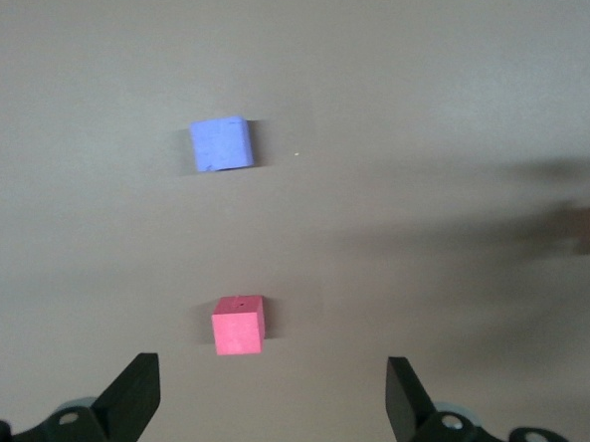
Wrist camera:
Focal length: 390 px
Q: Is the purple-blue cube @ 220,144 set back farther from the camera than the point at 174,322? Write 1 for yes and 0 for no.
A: 0
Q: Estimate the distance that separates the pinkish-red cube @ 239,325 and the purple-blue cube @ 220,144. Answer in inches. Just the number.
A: 9.1
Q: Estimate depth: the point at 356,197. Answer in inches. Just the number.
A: 20.8
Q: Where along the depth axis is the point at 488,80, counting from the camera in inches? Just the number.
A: 19.6
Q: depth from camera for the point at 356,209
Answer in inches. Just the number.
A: 21.0
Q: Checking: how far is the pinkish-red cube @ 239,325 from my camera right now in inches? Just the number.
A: 19.8
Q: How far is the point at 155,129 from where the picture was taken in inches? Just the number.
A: 20.3
